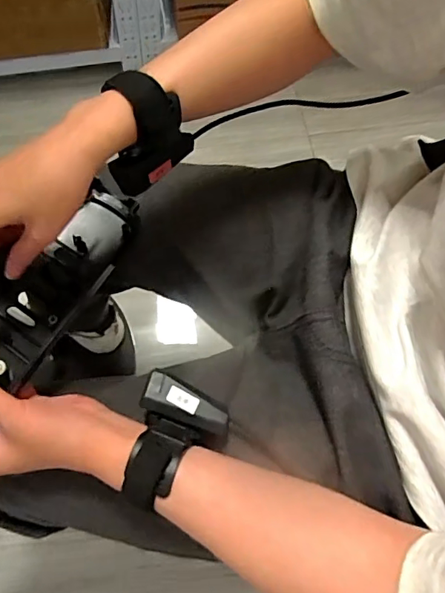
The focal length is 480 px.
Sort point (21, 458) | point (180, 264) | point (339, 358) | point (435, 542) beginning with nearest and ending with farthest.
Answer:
point (435, 542) < point (21, 458) < point (339, 358) < point (180, 264)

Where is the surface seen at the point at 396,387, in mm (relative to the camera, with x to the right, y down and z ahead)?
(121, 61, 390)

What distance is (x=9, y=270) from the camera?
1.190 feet

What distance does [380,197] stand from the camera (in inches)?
17.77

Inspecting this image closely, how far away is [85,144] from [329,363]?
0.25 metres

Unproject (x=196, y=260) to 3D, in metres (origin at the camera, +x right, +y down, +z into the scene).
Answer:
(-0.029, -0.038, 0.483)

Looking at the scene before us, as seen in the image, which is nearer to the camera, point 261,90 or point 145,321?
point 261,90

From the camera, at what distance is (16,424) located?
1.184 feet

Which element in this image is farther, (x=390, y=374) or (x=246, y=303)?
(x=246, y=303)

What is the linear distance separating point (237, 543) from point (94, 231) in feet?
0.92

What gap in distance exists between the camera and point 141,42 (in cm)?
106.0

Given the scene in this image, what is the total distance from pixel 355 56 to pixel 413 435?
28.0cm

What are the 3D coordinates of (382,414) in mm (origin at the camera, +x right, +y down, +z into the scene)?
(113, 82, 401)

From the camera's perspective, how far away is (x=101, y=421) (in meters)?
0.39

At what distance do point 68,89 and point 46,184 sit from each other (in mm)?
929

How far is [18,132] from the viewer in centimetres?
107.4

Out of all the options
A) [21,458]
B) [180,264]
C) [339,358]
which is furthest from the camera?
[180,264]

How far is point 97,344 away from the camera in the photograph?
3.021ft

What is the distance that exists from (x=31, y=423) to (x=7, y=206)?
16.5cm

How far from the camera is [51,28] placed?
941 millimetres

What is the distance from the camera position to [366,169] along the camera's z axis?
0.48 metres

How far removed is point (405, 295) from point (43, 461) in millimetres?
312

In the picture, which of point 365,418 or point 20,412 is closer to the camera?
point 20,412
